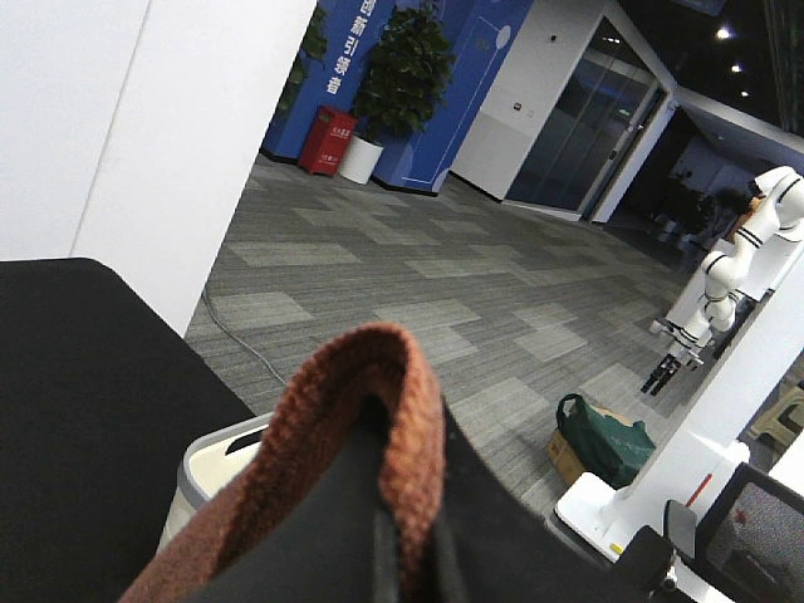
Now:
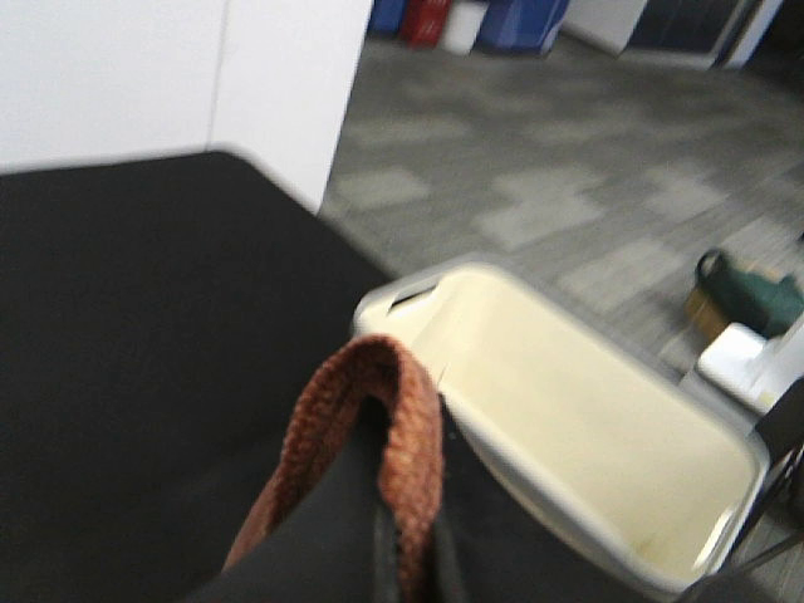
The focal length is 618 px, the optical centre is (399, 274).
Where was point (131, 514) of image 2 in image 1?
out of view
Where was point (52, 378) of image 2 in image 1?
out of view
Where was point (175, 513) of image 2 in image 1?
out of view
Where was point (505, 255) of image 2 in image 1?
hidden
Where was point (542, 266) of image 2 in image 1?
hidden
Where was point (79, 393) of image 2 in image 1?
out of view
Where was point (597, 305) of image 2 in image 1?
hidden
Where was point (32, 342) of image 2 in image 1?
out of view
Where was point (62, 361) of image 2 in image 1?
out of view
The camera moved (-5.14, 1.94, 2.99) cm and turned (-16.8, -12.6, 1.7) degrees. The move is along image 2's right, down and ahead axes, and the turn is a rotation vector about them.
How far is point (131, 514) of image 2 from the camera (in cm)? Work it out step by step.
Match in image 1: out of view, so can't triangulate
Depth by eye ≈ 48.7 cm
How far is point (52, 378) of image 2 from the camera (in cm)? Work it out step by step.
Match in image 1: out of view, so can't triangulate
Depth by eye ≈ 55.6 cm
